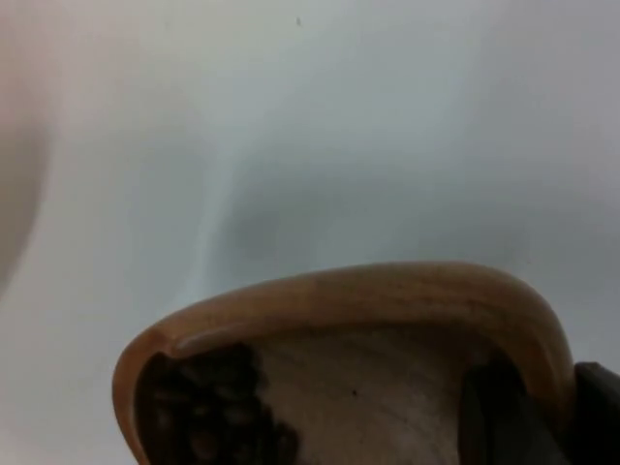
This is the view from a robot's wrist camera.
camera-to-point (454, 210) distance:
19 centimeters
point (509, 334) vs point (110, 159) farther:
Point (110, 159)
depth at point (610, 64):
18 centimeters
